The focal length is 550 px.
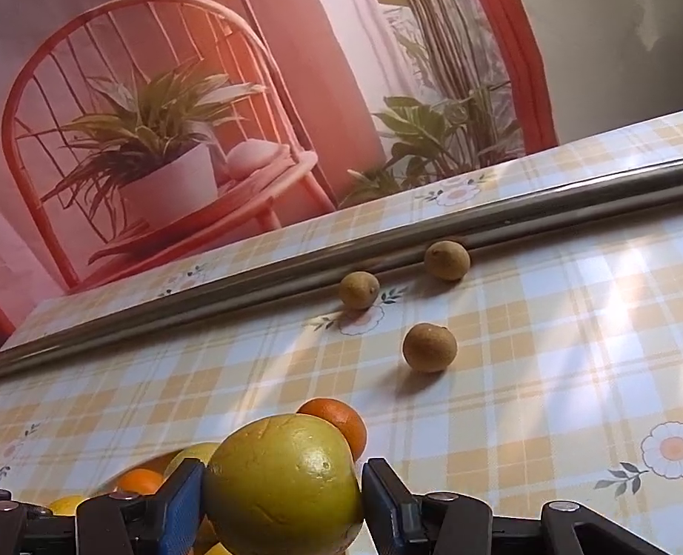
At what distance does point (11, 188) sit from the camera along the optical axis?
662 mm

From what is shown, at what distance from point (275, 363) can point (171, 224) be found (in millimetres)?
481

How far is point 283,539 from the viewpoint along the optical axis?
110 millimetres

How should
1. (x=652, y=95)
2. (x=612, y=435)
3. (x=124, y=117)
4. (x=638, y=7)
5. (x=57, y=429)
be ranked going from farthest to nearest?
(x=652, y=95) → (x=638, y=7) → (x=124, y=117) → (x=57, y=429) → (x=612, y=435)

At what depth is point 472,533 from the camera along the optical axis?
3.15 inches

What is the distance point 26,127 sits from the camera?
2.107 feet

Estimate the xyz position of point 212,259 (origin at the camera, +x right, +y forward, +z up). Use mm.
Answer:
(-132, 558, 19)

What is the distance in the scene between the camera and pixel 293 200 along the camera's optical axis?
2.779 feet

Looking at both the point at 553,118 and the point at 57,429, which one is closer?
the point at 57,429

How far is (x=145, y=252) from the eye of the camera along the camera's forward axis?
0.775m

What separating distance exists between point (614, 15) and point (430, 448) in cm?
134.0

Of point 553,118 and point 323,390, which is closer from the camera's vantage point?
point 323,390

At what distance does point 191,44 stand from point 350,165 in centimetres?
31.8

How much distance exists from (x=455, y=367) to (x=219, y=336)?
20.0 centimetres

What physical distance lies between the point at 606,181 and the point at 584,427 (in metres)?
0.182

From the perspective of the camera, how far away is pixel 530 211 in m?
0.351

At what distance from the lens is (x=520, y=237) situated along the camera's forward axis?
0.362m

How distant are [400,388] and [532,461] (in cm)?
9.1

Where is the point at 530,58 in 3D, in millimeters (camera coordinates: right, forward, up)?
(353, 928, 411)

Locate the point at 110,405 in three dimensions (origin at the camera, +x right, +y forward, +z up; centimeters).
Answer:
(-17.9, 39.4, -9.7)

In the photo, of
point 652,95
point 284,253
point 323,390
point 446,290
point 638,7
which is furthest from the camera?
point 652,95

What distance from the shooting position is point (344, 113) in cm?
84.6

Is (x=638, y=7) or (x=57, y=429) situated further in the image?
(x=638, y=7)
